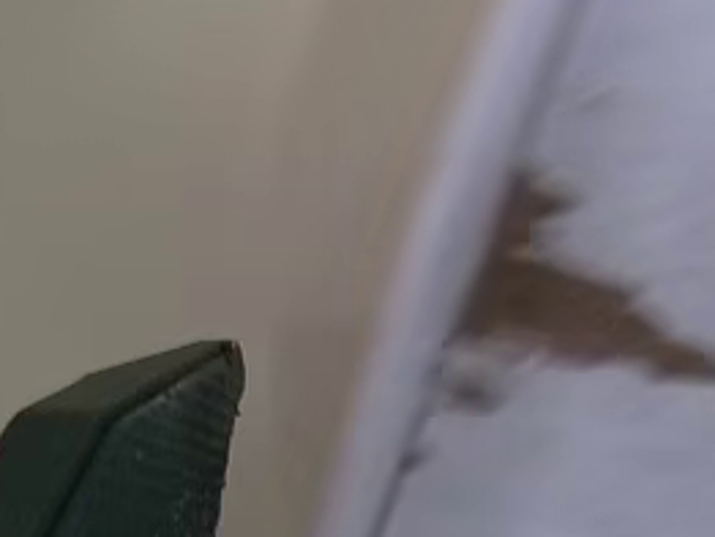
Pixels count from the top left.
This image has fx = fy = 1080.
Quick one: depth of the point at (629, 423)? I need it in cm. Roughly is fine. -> In camera coordinates, the point at (629, 423) has a depth of 10 centimeters.
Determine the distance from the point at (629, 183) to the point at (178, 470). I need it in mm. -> A straight line from the point at (629, 183) to the point at (178, 470) would be 48 millimeters long.
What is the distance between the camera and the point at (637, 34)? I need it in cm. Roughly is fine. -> Looking through the camera, the point at (637, 34) is about 10 centimeters away.
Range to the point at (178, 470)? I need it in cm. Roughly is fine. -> The camera is separated from the point at (178, 470) by 9 centimeters.
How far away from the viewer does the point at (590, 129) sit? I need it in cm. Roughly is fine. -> The point at (590, 129) sits 10 centimeters from the camera.
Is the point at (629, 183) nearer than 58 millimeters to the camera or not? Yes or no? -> No.
